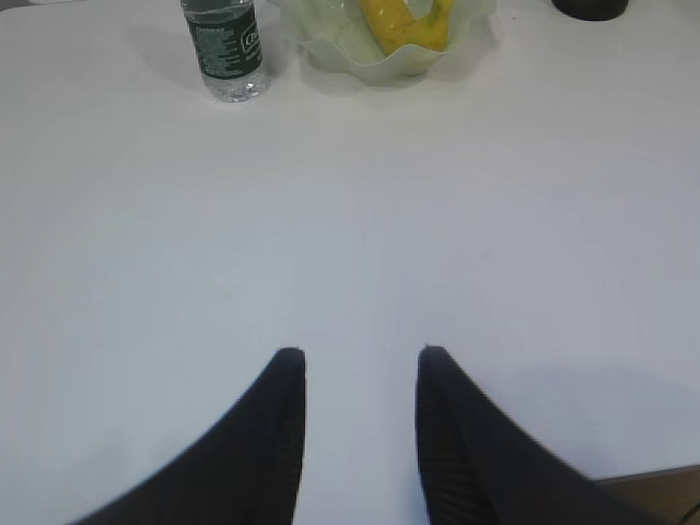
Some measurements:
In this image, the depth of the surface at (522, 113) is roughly nineteen inches.
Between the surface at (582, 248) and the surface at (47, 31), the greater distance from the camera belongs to the surface at (47, 31).
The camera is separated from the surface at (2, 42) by twenty-three inches.
